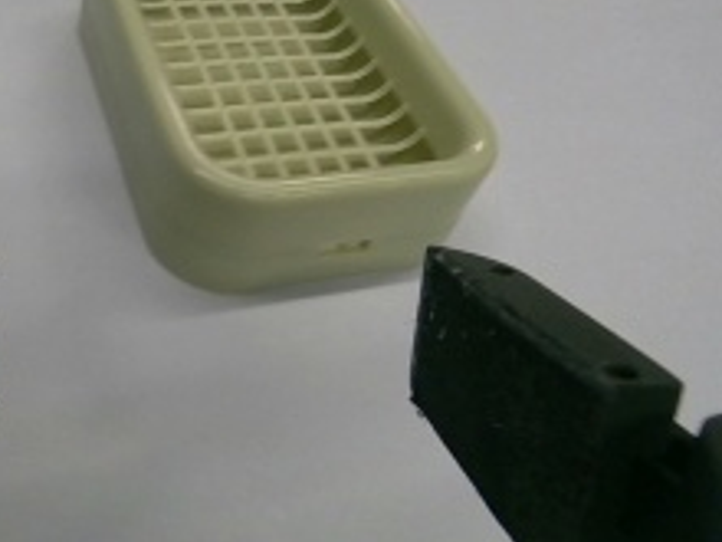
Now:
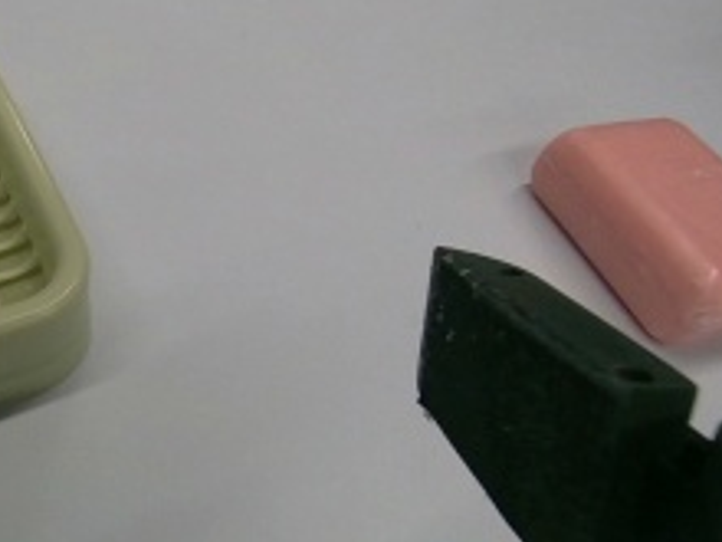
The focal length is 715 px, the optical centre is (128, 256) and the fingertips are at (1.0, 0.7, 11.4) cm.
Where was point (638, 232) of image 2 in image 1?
out of view
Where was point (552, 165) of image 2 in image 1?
out of view
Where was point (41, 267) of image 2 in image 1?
[426, 143]
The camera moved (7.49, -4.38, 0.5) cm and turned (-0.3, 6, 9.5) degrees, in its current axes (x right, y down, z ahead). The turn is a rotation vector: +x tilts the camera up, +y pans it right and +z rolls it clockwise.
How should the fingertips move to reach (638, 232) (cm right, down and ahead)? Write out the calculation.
Match in image 1: out of view, so can't triangulate
Estimated depth ~ 21.7 cm
Right of the camera ~ 15.7 cm
Down from the camera ~ -0.8 cm
From the fingertips = (right, down, depth) - fingertips = (15.7, -0.8, 21.7) - (1.0, 0.7, 11.4) = (14.7, -1.5, 10.3) cm
Would closing now pinch that exact spot? no
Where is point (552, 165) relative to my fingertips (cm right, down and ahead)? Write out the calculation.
Match in image 1: out of view, so can't triangulate
Estimated depth ~ 24.1 cm
Right of the camera = (x - centre x) * depth / focal length = (552 - 128) * 24.1 / 715 = 14.3 cm
Down from the camera = (y - centre y) * depth / focal length = (165 - 256) * 24.1 / 715 = -3.1 cm
From the fingertips = (right, down, depth) - fingertips = (14.3, -3.1, 24.1) - (1.0, 0.7, 11.4) = (13.3, -3.8, 12.7) cm
Would closing now pinch that exact spot? no
